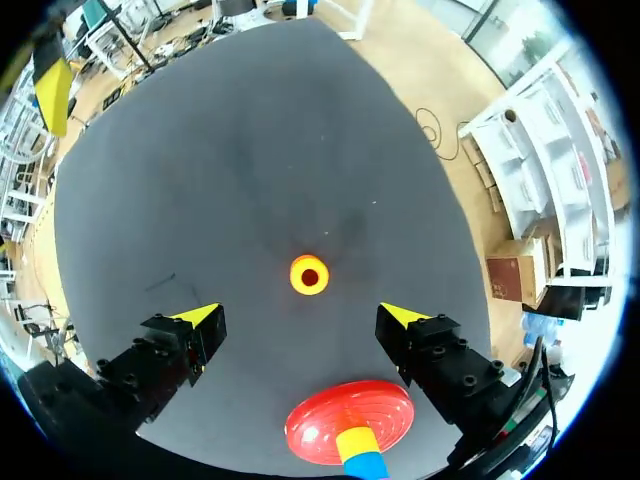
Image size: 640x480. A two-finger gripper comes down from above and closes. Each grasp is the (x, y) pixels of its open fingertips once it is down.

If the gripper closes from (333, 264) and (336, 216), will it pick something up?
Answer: No

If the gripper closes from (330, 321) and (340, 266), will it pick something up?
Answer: No

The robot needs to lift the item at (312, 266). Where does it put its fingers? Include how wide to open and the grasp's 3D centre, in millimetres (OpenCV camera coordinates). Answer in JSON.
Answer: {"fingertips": [[282, 285], [332, 259]], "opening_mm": 50, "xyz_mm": [0, 34, 185]}

